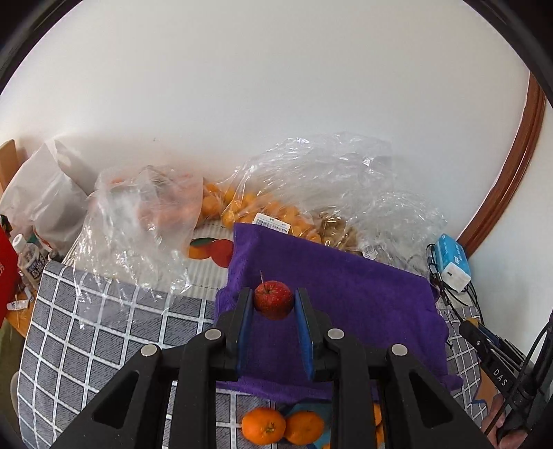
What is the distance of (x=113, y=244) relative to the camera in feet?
0.707

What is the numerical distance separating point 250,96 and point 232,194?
0.167 meters

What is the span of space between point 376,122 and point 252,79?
225mm

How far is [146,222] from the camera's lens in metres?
0.239

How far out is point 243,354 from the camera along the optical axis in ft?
0.238

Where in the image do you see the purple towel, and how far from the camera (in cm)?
(352, 296), 29.9 cm

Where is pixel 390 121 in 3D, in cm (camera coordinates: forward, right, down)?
(30.2, 21.3, -21.7)

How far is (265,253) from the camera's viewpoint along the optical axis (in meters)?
0.289

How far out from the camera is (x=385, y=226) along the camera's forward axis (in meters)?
0.370

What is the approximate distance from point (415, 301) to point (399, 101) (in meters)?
0.364

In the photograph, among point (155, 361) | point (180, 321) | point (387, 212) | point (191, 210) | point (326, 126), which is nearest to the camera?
point (155, 361)

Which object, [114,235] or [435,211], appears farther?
[435,211]

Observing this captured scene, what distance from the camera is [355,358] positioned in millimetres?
61

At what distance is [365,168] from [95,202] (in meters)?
0.439

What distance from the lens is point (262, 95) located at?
0.928 feet

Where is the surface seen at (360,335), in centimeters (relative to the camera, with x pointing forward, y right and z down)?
(25.3, 11.9, 13.1)

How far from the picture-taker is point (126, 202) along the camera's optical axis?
233mm

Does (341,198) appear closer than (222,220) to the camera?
No

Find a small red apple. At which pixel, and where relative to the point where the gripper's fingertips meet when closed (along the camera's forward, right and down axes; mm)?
[273,298], offset (-13, 0, -1)
